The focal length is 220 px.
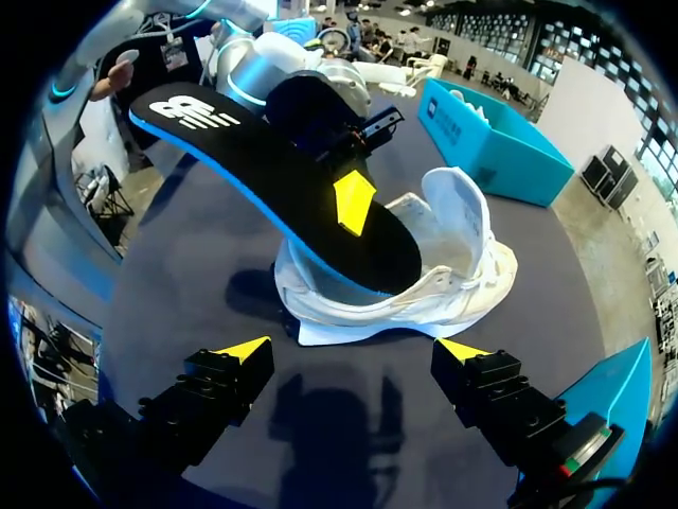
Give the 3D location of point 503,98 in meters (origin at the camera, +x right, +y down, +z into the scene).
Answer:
(4.295, -4.656, 3.995)

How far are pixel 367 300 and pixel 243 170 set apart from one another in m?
0.124

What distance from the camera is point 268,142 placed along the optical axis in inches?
4.61

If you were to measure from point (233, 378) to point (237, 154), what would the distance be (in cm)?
10.3

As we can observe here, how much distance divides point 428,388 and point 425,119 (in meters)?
0.623

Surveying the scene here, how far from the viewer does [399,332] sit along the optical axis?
0.775 feet

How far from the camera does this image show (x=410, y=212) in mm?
183

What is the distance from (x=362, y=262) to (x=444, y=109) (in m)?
0.475

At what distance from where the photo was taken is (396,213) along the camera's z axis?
18.6 centimetres

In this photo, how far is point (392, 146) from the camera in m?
0.437

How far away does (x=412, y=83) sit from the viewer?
1893mm

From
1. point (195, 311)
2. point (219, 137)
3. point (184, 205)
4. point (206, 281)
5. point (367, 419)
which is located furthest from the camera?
point (184, 205)

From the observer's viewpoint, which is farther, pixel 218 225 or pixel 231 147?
pixel 218 225

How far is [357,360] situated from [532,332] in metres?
0.261

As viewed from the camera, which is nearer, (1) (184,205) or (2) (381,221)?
(2) (381,221)

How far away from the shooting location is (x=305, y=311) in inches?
6.45

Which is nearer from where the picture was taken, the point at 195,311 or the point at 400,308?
the point at 400,308

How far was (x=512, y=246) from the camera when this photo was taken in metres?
0.320

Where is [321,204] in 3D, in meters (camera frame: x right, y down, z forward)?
(-0.020, -0.034, 0.132)

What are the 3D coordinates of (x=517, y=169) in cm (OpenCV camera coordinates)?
(31.9, -17.8, 32.2)

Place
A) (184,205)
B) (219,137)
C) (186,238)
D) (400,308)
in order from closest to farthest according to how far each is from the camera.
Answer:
(219,137)
(400,308)
(186,238)
(184,205)

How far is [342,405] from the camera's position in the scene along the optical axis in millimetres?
191

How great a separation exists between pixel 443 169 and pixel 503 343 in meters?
0.239
